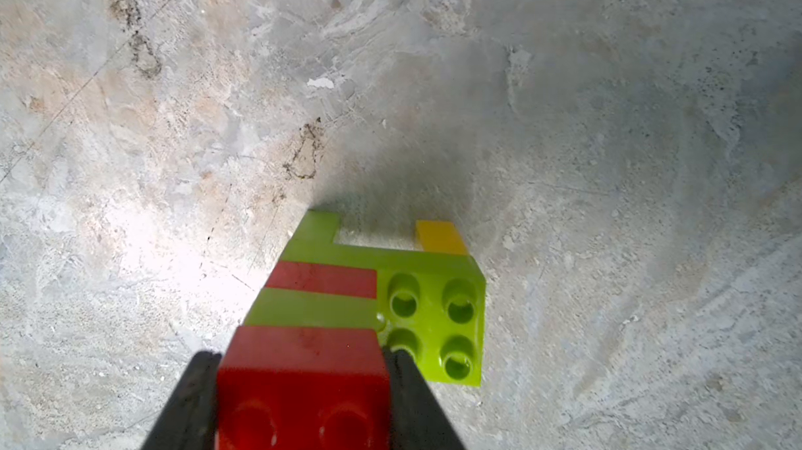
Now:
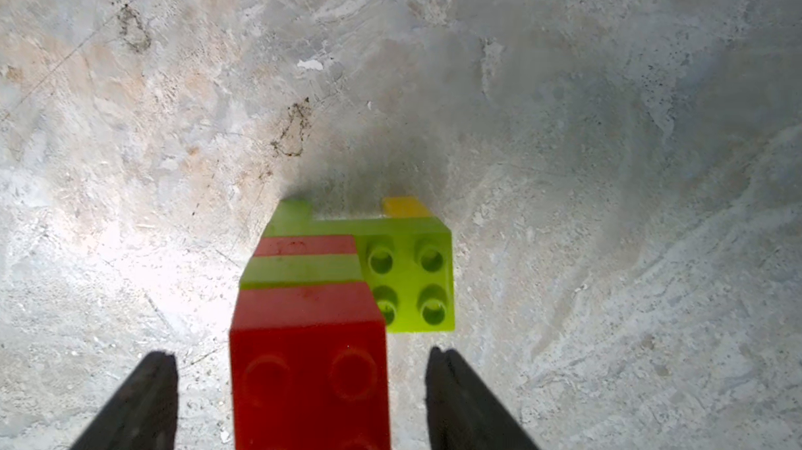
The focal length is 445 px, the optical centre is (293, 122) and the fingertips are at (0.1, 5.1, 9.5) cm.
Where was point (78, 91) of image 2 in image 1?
[95, 119]
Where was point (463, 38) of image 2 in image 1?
[485, 47]
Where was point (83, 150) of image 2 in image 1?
[102, 176]
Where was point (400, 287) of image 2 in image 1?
[423, 333]
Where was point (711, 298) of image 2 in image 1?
[793, 334]
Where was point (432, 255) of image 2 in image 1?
[461, 304]
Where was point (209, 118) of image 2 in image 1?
[221, 141]
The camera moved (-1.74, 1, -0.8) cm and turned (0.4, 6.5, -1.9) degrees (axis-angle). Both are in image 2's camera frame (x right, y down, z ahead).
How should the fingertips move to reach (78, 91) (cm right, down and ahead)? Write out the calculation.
In image 1: (95, 119)
Lens distortion: small
Corrected for the turn = (95, 119) rotated by (-0.4, -6.5, 1.9) degrees = (31, 114)
Disparity in x = 31 - 78 = -47 px
Pixels from centre = 31 - 293 = -262 px
Depth = (focal length * move right - pixels from centre * move ahead) / disparity = (445 * (-1.74) - (-262) * (-0.8)) / (-47) = (-774.3 - 209.6) / (-47) = -983.9 / (-47) = 20.9 cm
Right of the camera ~ -10.2 cm
Down from the camera ~ -1.3 cm
From the fingertips = (right, down, depth) - fingertips = (-10.2, -1.3, 20.9) - (0.1, 5.1, 9.5) = (-10.3, -6.4, 11.4) cm
Between the fingers? no
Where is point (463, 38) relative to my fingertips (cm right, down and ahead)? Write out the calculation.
In image 1: (485, 47)
Lens distortion: small
Corrected for the turn = (485, 47) rotated by (-0.4, -6.5, 1.9) degrees = (430, 59)
Disparity in x = 430 - 463 = -33 px
Pixels from centre = 430 - 293 = 137 px
Depth = (focal length * move right - pixels from centre * move ahead) / disparity = (445 * (-1.74) - 137 * (-0.8)) / (-33) = (-774.3 - (-109.6)) / (-33) = -664.7 / (-33) = 20.1 cm
Right of the camera ~ 7.6 cm
Down from the camera ~ -3.5 cm
From the fingertips = (right, down, depth) - fingertips = (7.6, -3.5, 20.1) - (0.1, 5.1, 9.5) = (7.5, -8.6, 10.6) cm
Between the fingers? no
